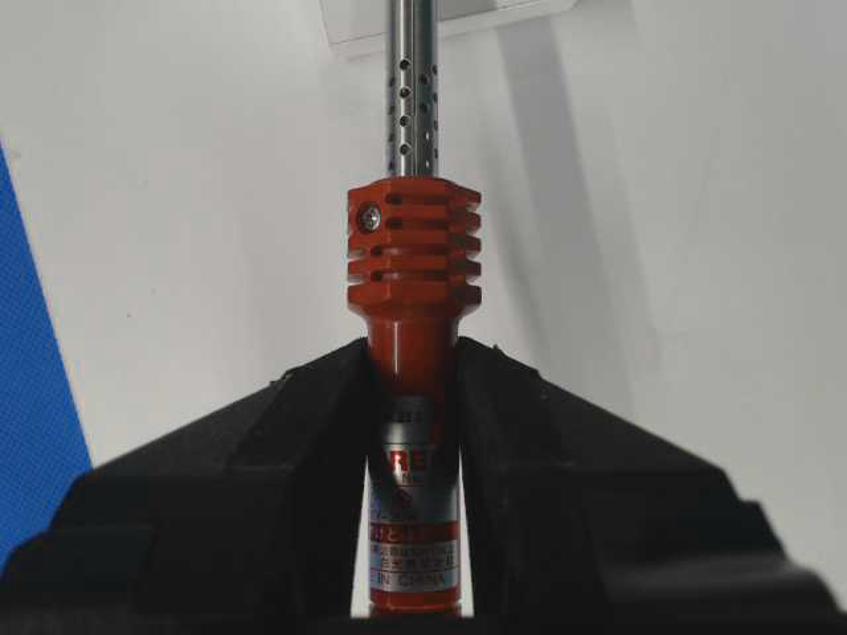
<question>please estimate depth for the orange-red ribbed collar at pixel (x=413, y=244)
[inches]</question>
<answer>The depth is 5.7 inches.</answer>
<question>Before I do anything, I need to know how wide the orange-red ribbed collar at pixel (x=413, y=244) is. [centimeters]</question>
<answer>The orange-red ribbed collar at pixel (x=413, y=244): about 2.3 centimeters.</answer>
